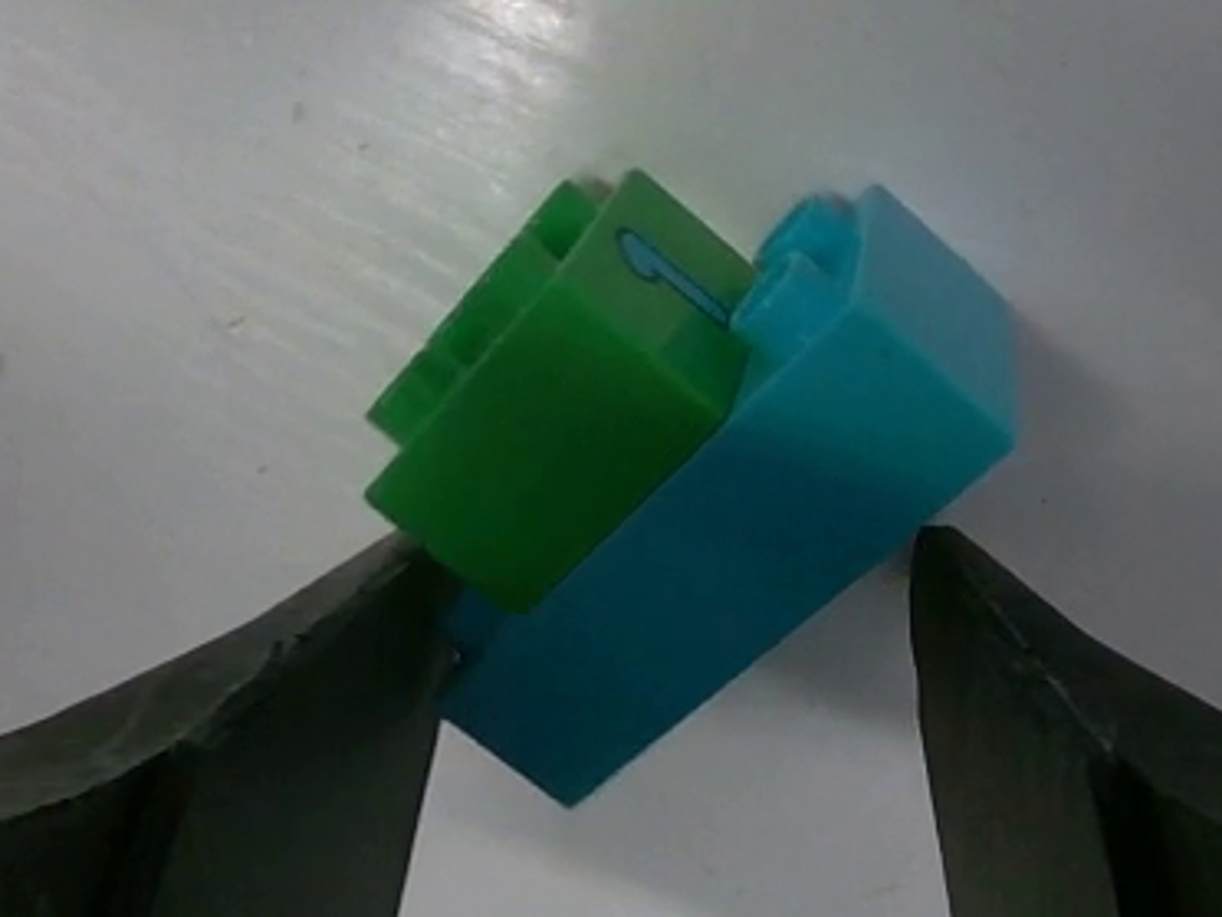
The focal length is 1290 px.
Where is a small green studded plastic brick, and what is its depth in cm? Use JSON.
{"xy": [579, 373], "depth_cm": 11.2}
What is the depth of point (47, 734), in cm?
8.6
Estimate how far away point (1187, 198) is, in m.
0.13
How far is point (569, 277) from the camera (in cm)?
11.0
